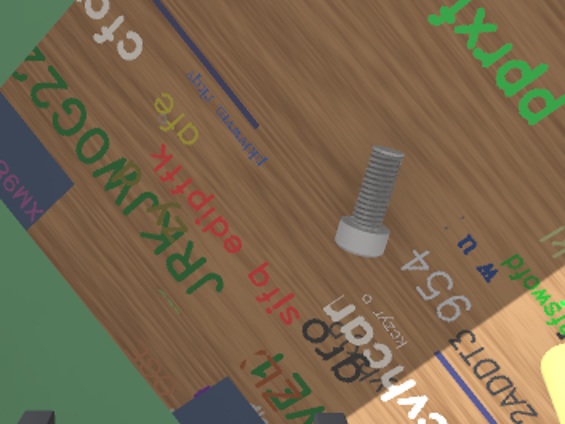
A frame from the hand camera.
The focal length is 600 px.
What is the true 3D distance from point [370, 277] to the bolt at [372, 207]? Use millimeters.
Roughly 46 millimeters
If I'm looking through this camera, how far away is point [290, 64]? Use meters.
Roughly 0.31 meters
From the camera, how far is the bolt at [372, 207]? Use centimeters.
Roughly 29 centimeters
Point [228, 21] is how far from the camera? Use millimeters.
Roughly 307 millimeters
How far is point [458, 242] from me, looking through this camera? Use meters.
Roughly 0.31 meters
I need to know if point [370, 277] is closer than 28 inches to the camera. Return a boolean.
True
